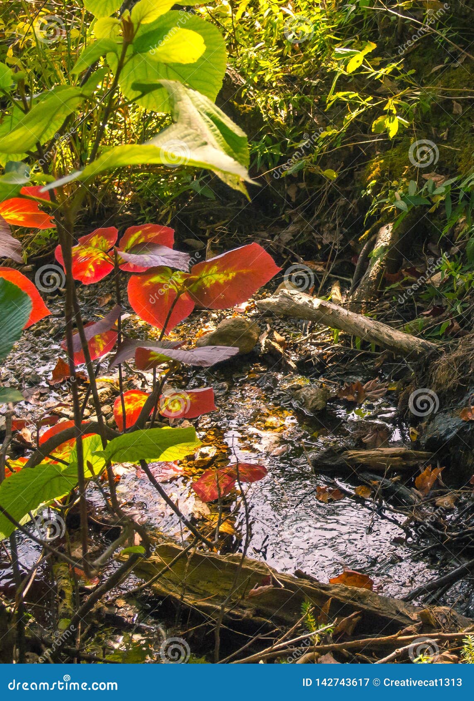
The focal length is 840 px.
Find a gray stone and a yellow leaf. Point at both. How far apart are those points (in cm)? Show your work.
Gray stone: pixel (233, 334), depth ≈ 258.4 cm
Yellow leaf: pixel (179, 47), depth ≈ 90.8 cm
Difference across the image ≈ 28.5 cm
Depth difference = 258.4 − 90.8 = 167.6 cm
Straight-line distance = √(difference across the image² + depth difference²) = √(28.5² + 167.6²) = 170.0 cm
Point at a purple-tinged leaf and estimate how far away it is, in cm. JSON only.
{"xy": [182, 355], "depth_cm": 103.7}
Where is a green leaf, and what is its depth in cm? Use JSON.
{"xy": [183, 142], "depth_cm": 80.1}
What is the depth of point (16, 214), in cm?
119.5
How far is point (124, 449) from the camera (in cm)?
103.2
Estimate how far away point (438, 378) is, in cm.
223.3
